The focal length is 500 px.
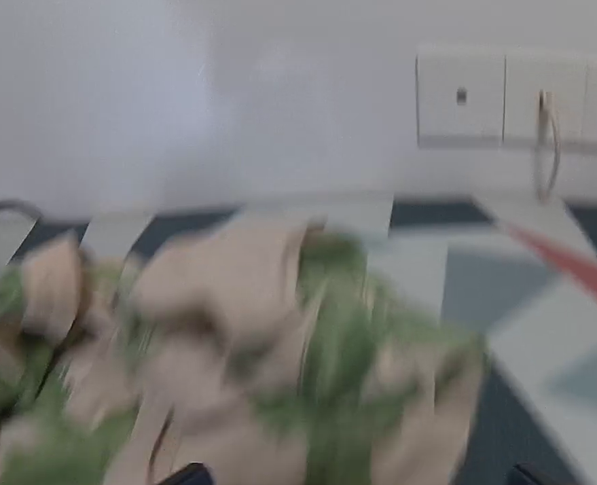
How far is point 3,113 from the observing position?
0.549m

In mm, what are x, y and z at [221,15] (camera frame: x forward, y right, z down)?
(475, -80, -229)

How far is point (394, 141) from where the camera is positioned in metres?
0.511

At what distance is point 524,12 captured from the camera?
42.5 centimetres

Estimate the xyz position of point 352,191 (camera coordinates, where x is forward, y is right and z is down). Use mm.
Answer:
(542, 56, -55)

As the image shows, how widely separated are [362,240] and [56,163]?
38.1 centimetres

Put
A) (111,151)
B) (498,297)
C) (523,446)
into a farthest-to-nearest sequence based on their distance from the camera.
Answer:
(111,151)
(498,297)
(523,446)

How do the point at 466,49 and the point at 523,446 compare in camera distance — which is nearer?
the point at 523,446

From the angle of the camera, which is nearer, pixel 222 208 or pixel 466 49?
pixel 466 49

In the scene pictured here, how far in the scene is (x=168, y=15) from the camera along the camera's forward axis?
48.0 centimetres

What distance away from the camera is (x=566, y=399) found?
27.3 cm

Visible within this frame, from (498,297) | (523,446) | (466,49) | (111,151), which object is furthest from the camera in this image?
(111,151)

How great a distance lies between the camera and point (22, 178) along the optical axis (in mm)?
587

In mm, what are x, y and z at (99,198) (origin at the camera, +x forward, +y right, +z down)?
(587, -238, -61)

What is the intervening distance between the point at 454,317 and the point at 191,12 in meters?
0.383

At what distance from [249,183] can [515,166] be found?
28.0 centimetres

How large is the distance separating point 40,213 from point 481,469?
59.0cm

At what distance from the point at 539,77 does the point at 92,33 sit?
0.459 m

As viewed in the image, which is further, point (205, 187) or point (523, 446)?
point (205, 187)

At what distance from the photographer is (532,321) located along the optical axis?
1.128 ft

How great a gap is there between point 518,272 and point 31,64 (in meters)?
0.561

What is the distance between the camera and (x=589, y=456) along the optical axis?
23.1 cm

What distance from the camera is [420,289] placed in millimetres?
391
